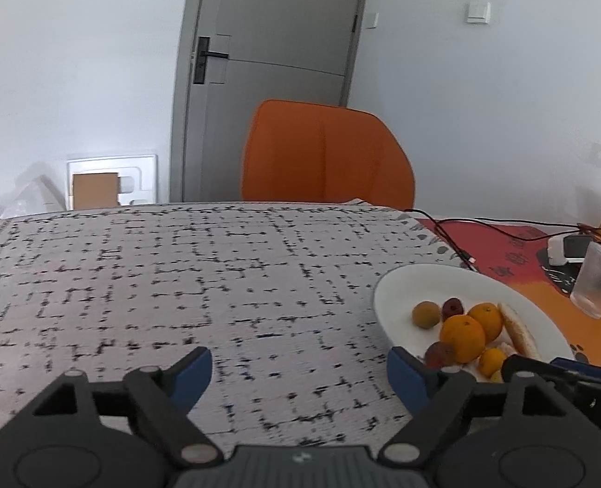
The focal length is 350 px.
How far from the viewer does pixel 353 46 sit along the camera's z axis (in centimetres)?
159.6

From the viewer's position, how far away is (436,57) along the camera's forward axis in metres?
1.101

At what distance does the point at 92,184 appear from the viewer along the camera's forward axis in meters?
1.421

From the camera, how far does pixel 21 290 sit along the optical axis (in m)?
0.260

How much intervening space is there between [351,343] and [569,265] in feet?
1.848

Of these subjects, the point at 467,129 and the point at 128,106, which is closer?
the point at 467,129

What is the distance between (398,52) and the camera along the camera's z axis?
130.6 centimetres

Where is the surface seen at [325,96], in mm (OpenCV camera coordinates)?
(127, -774, 1695)

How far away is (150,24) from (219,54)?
1.211ft

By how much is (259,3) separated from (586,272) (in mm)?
1650

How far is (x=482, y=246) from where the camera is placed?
55.3 cm

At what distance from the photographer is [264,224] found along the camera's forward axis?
46.3cm

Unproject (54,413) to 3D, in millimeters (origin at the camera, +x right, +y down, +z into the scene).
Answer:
(-67, 44, 67)

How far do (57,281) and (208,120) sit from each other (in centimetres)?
142.7

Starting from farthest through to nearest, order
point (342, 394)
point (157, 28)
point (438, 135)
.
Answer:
point (157, 28) → point (438, 135) → point (342, 394)

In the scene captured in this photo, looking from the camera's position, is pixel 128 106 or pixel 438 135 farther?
pixel 128 106

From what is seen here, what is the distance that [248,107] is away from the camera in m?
1.591

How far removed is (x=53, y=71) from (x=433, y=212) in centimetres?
177.0

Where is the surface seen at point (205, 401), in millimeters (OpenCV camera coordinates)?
(-63, 103, 206)

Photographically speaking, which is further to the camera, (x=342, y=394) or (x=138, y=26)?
(x=138, y=26)

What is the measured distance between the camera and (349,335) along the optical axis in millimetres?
289

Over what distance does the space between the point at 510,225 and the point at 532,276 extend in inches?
10.81

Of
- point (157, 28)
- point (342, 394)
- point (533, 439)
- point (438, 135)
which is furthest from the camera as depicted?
point (157, 28)
